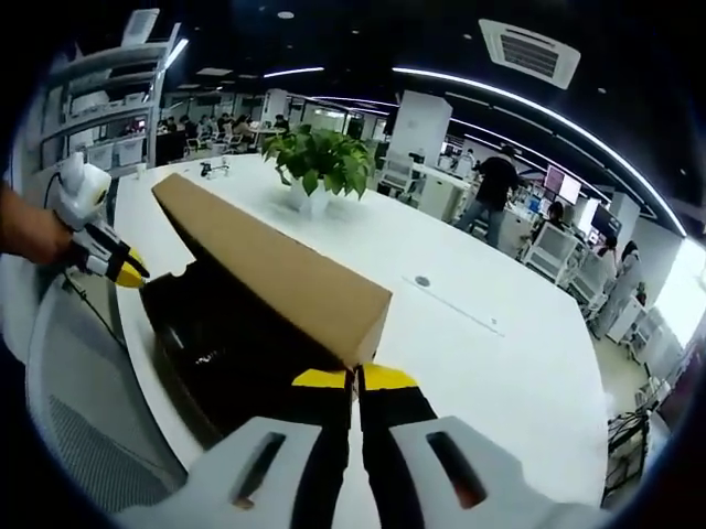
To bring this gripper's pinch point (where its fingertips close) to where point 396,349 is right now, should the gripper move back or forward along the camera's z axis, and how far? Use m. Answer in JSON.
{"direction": "forward", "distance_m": 0.244}

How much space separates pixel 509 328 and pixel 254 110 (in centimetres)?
743.4

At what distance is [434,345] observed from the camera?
0.394m

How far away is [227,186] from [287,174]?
0.297 metres

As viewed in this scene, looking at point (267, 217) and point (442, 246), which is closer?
point (267, 217)

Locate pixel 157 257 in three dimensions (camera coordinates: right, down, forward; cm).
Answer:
(-46.7, -0.8, 40.6)

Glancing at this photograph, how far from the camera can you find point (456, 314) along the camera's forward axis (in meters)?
0.484

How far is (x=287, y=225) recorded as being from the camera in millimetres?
674

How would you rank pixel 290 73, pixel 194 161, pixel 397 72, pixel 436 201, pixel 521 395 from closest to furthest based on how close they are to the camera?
1. pixel 521 395
2. pixel 194 161
3. pixel 436 201
4. pixel 397 72
5. pixel 290 73

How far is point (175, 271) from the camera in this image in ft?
1.288

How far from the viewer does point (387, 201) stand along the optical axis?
3.679 feet

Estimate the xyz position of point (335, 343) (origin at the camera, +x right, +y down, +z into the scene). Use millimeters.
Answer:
(-7, 34, 92)

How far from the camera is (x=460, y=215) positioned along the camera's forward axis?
2897 millimetres

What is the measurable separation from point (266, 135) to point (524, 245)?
5769 mm

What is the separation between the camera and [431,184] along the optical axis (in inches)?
116.67

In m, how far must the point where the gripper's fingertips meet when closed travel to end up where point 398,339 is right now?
0.286

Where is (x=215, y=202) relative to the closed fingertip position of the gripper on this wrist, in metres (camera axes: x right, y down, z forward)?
(-0.127, -0.105, 0.038)

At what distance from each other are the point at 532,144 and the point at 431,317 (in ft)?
21.395

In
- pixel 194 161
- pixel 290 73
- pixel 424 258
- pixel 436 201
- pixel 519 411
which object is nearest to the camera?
pixel 519 411

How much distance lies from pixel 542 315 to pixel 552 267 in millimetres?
1958

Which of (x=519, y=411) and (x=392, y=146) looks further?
(x=392, y=146)

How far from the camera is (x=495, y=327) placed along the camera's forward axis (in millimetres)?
464

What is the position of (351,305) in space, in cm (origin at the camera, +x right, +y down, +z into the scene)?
(-0.1, 2.0, 10.4)

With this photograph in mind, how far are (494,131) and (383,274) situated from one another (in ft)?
20.828

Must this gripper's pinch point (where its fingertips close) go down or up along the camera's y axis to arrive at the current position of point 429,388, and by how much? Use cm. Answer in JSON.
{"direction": "down", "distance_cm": 14.5}

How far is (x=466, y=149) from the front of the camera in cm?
514.6

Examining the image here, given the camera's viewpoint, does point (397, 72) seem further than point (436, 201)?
Yes
